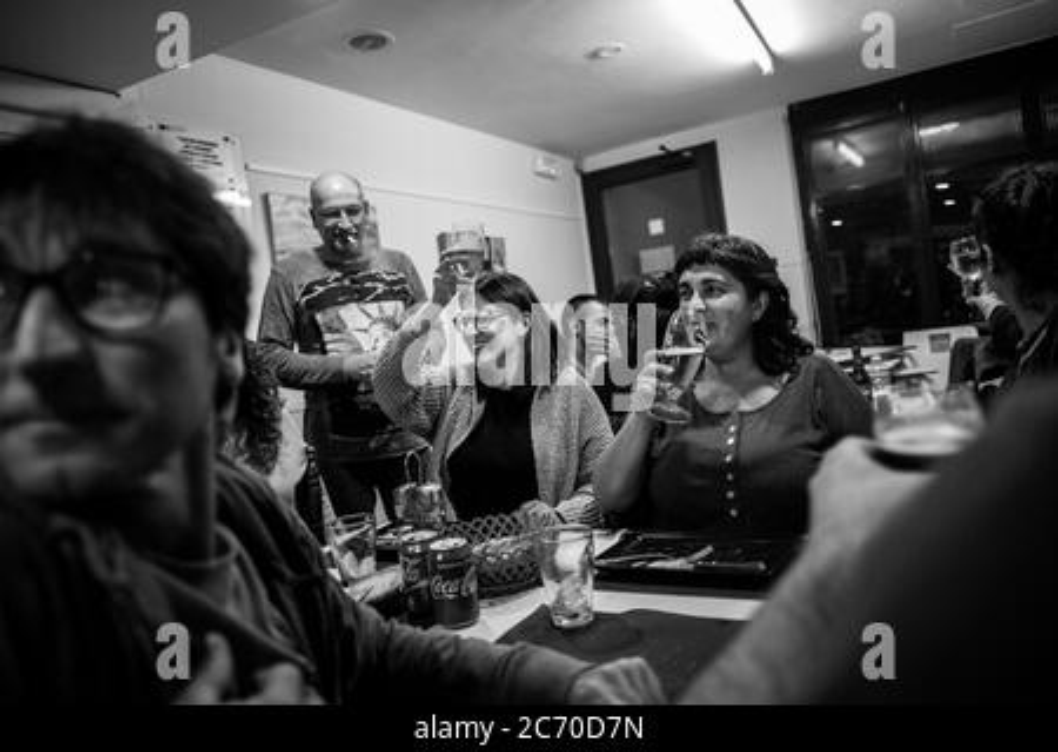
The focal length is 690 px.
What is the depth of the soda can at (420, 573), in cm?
108.7
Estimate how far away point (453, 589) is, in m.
1.04
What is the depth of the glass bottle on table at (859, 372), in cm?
378.5
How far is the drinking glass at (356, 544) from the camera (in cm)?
126.4
